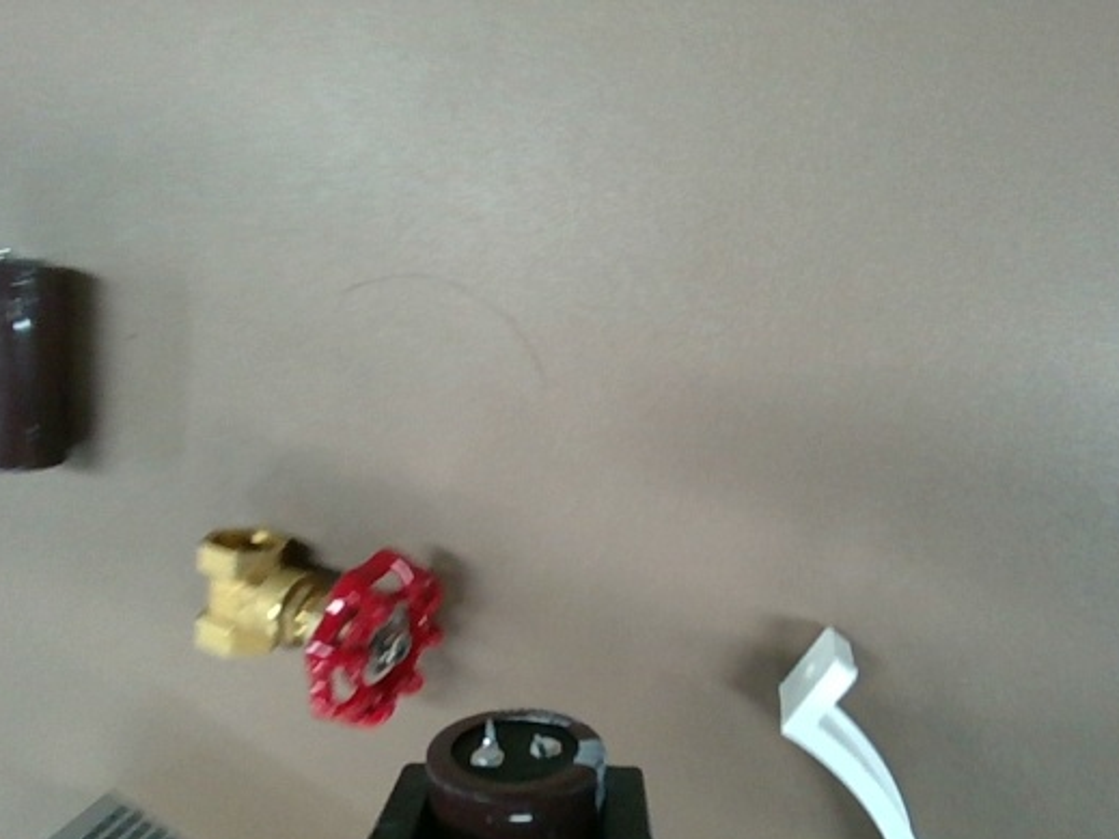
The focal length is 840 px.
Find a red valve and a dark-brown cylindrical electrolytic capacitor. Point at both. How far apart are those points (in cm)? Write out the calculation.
Red valve: pixel (371, 637), depth ≈ 22.9 cm
Dark-brown cylindrical electrolytic capacitor: pixel (7, 303), depth ≈ 23.8 cm
Gap across the image ≈ 14.3 cm
Depth gap = 23.8 - 22.9 = 0.9 cm
Distance = √(gap across the image² + depth gap²) = √(14.3² + 0.9²) = 14.3 cm
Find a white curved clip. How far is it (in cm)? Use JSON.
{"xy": [816, 684], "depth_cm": 22.2}
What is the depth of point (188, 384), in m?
0.26
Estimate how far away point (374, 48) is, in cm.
22.6
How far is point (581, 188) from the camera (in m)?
0.23
